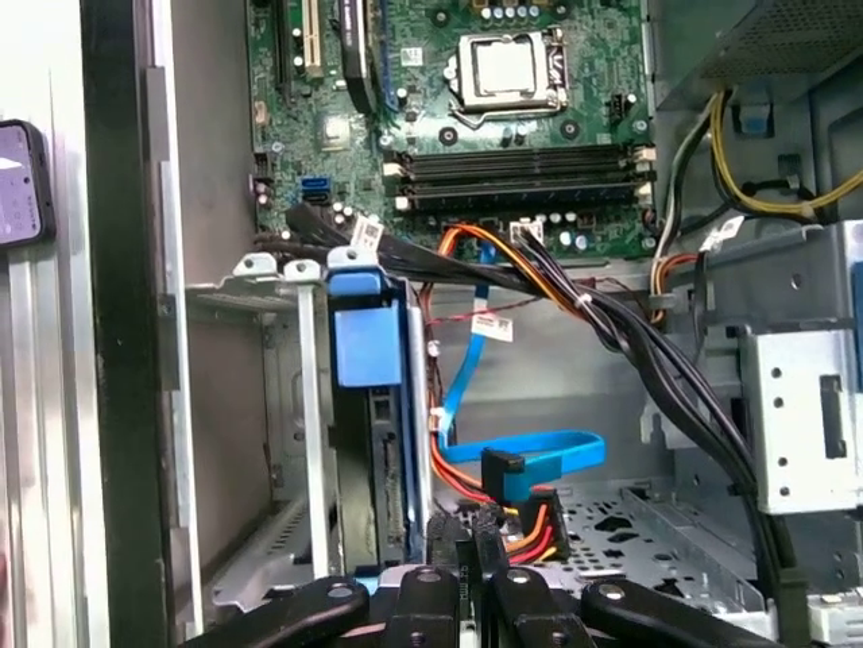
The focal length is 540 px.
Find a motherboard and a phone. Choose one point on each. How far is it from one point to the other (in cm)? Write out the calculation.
Motherboard: at (418, 115), depth ≈ 32.7 cm
Phone: at (24, 181), depth ≈ 33.0 cm
Gap across the image ≈ 24.9 cm
Depth gap = 33.0 − 32.7 = 0.3 cm
Straight-line distance = √(gap across the image² + depth gap²) = √(24.9² + 0.3²) = 24.9 cm
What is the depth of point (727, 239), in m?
0.248
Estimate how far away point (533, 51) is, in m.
0.323
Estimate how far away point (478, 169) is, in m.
0.318
